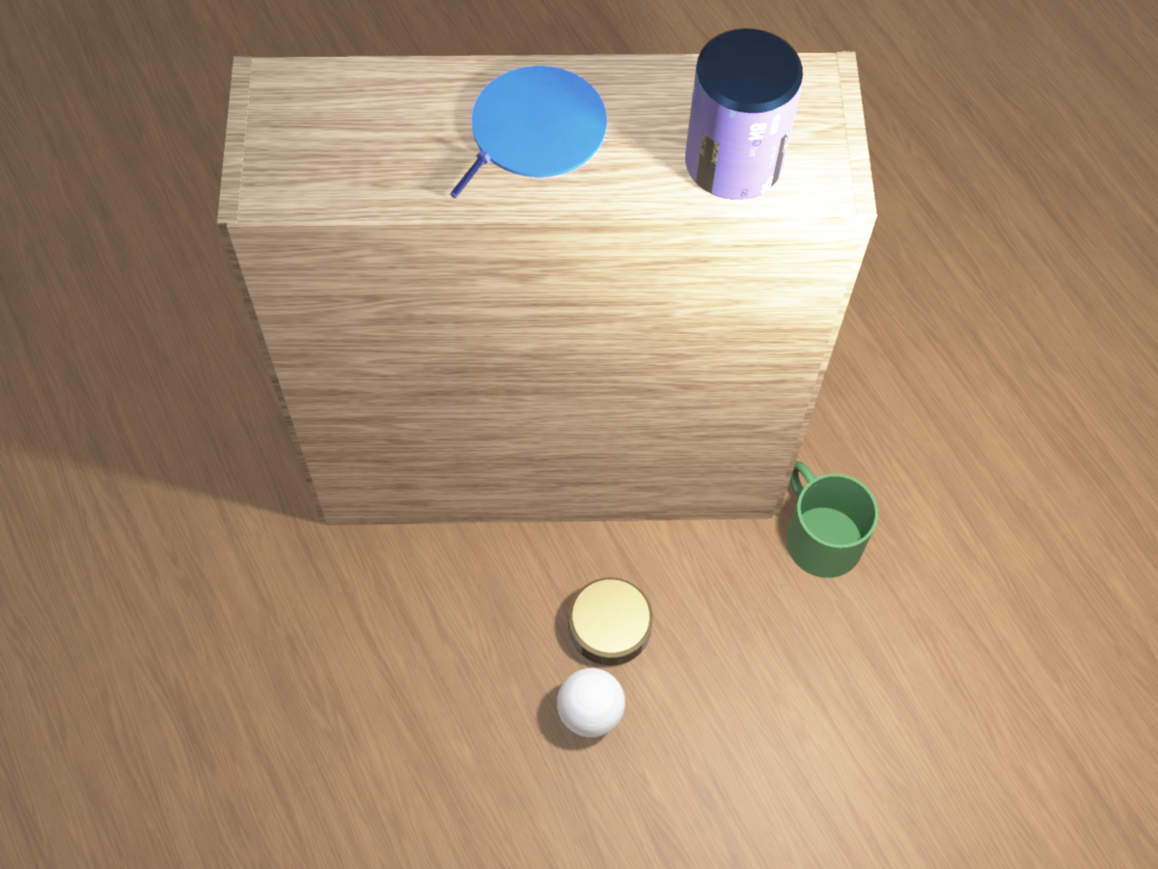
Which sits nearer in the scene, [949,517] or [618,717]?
[618,717]

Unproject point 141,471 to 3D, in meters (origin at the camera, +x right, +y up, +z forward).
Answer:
(-0.469, -0.040, 1.642)

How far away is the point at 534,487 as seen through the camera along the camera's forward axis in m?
1.54

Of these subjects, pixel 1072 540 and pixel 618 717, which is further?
pixel 1072 540

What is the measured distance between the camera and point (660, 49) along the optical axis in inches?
75.22

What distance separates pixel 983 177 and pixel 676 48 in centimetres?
40.9

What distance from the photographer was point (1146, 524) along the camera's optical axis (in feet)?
5.35

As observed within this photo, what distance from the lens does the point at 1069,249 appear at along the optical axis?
70.33 inches

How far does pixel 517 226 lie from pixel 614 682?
54.0 centimetres

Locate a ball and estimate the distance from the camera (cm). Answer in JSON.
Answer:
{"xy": [591, 702], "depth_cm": 146.8}

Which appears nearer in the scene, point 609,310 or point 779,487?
point 609,310

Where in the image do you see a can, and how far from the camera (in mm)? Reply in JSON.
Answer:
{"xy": [742, 112], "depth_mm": 1044}

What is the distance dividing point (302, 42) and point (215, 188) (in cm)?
23.7

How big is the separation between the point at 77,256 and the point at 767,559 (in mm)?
858

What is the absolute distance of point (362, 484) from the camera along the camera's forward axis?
60.13 inches

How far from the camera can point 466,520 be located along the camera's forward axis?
1.61m

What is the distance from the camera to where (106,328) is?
172.0 cm

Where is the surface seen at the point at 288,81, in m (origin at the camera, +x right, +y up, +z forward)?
(-0.224, 0.272, 1.182)

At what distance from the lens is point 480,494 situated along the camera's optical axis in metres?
1.56
